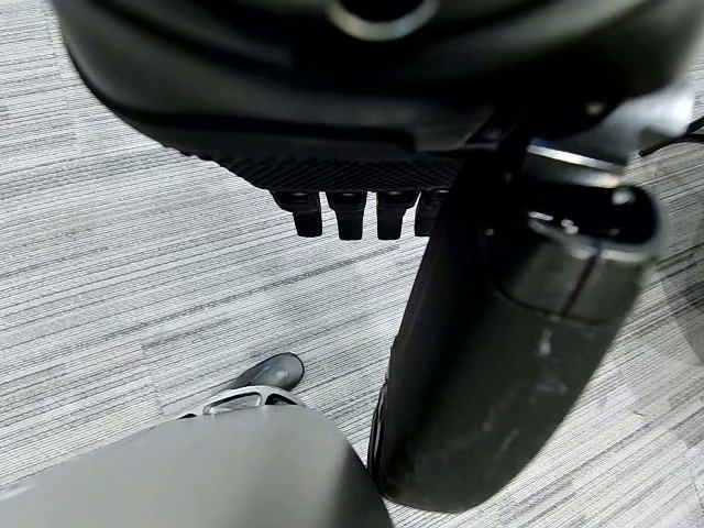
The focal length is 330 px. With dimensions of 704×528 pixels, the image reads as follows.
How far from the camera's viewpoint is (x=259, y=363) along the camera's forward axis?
0.577 meters

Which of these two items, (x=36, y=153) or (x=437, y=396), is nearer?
(x=437, y=396)

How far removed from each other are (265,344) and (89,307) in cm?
29.3

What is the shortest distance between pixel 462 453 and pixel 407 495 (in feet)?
0.098

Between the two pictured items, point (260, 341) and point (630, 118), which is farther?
point (260, 341)

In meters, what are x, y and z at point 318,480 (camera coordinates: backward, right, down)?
(-0.104, -0.016, 0.063)

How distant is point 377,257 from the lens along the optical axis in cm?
64.5

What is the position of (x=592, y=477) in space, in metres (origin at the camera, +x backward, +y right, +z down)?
(-0.690, 0.464, 0.414)

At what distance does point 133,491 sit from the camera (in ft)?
0.334

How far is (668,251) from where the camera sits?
83.0 cm

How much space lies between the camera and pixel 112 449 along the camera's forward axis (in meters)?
0.132

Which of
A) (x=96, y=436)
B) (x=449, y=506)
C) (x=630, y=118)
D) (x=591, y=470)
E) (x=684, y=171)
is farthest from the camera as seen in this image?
(x=684, y=171)

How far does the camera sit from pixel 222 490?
10.1 centimetres

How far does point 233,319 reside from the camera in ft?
1.917

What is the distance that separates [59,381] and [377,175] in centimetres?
70.4

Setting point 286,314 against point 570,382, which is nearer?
point 570,382

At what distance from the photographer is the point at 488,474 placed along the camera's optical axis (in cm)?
6.8

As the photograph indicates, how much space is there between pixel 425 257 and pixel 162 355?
62.4cm

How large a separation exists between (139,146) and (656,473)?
4.093ft

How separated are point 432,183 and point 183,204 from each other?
633 mm

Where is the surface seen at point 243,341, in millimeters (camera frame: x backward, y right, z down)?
(-582, -218, 111)

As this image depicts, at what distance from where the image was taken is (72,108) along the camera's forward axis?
1.946ft

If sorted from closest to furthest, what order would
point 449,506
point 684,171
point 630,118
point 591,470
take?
point 630,118, point 449,506, point 591,470, point 684,171
